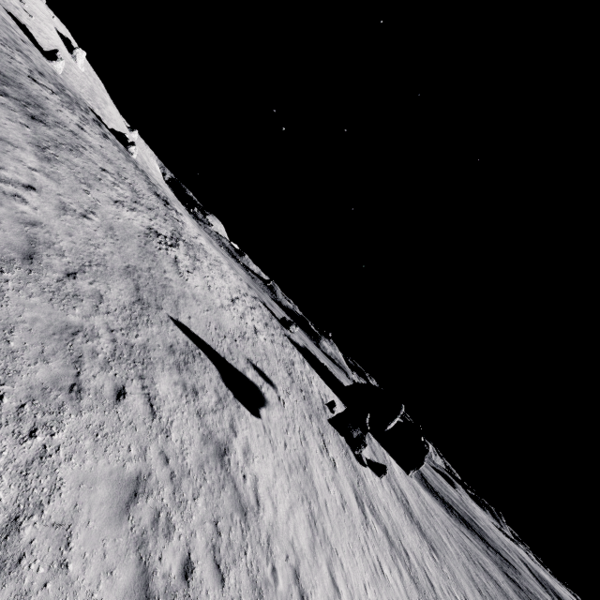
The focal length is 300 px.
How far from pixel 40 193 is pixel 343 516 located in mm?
19866

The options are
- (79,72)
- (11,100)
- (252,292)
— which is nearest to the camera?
(11,100)

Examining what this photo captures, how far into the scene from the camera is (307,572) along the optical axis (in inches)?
391

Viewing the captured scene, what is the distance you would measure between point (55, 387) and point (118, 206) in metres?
12.8

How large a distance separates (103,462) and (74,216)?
9.72 meters

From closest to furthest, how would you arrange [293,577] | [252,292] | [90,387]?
[90,387] → [293,577] → [252,292]

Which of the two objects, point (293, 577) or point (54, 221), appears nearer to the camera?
point (293, 577)

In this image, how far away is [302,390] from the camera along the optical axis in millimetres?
25891

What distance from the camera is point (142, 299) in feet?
39.9

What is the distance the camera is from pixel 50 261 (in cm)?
866

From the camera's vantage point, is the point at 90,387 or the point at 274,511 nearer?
the point at 90,387

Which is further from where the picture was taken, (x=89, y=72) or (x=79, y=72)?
(x=89, y=72)

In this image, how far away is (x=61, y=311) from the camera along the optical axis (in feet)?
25.5

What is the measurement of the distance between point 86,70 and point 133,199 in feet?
243

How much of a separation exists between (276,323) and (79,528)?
30951mm

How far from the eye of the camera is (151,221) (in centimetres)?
1906

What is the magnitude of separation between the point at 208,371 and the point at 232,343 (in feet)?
17.4

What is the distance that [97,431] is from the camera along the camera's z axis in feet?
21.0

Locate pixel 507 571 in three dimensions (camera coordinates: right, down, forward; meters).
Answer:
(44.47, 58.13, 64.25)

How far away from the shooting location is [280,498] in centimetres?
1145

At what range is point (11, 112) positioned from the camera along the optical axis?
40.4ft

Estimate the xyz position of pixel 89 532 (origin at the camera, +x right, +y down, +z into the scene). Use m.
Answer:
(-3.58, 3.95, 5.11)

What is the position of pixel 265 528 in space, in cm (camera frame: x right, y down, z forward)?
(-108, 720, 946)
